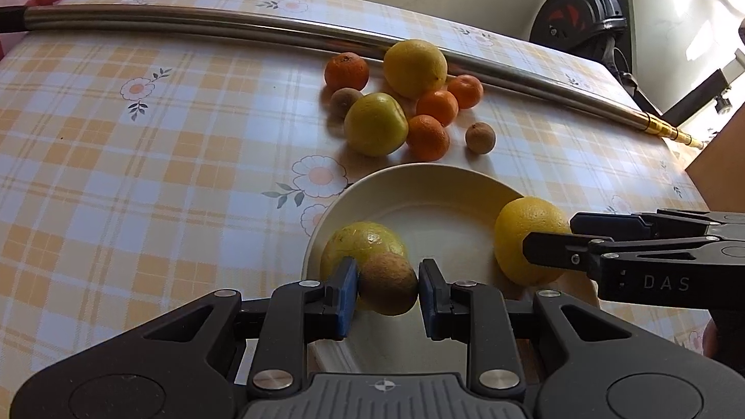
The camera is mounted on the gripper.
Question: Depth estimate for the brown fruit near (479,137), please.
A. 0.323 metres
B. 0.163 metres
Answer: A.

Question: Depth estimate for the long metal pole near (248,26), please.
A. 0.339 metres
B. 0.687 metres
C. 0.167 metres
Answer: A.

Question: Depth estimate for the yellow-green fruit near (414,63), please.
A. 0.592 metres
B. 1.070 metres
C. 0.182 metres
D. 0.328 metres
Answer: D.

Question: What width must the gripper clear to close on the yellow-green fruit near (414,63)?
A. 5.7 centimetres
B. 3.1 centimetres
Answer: A.

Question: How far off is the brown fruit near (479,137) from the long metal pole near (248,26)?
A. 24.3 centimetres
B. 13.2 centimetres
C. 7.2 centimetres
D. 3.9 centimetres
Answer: A.

